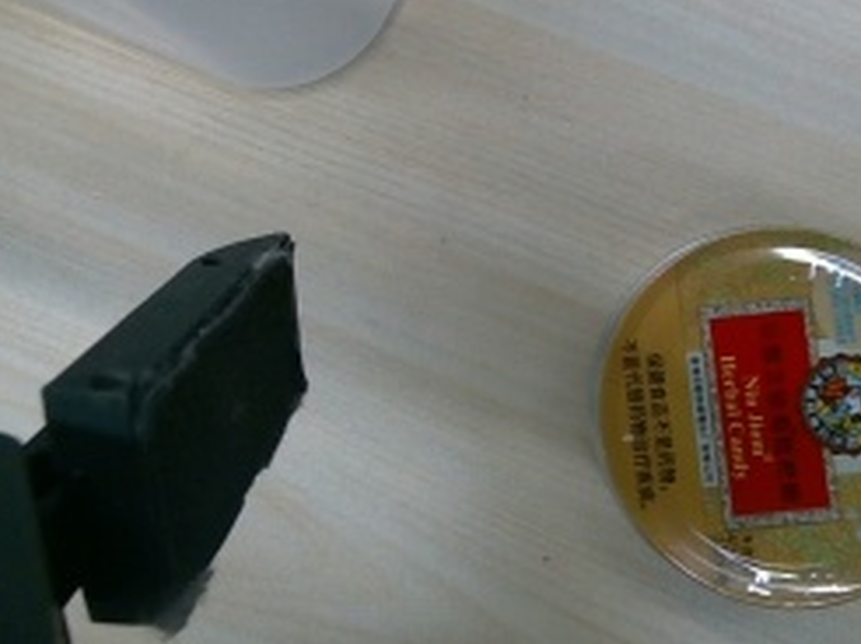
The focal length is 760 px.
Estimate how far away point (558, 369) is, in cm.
16.9
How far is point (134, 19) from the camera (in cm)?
18.2
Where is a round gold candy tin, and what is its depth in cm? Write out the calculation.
Location: (778, 484)
Opposite edges: (714, 239), (813, 604)
Size in pixels = √((813 − 714)² + (604 − 239)²) = 378 px
Physical size ≈ 7.0 cm
Distance = focal length × physical size / size in pixels = 760 × 7.0 / 378 = 14.1 cm
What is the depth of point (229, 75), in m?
0.180
